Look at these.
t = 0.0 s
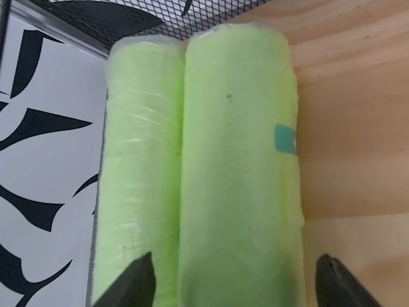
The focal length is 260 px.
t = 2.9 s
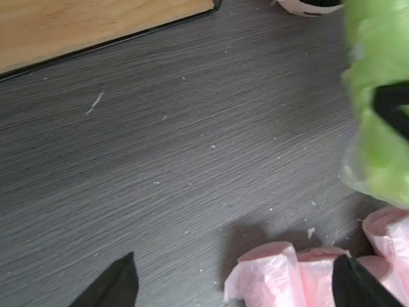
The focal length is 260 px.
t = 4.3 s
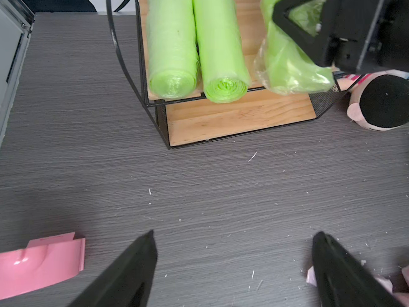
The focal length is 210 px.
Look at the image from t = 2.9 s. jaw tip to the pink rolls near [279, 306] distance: 0.14 metres.
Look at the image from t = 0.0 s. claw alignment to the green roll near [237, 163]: 0.00 metres to the right, 0.04 metres up.
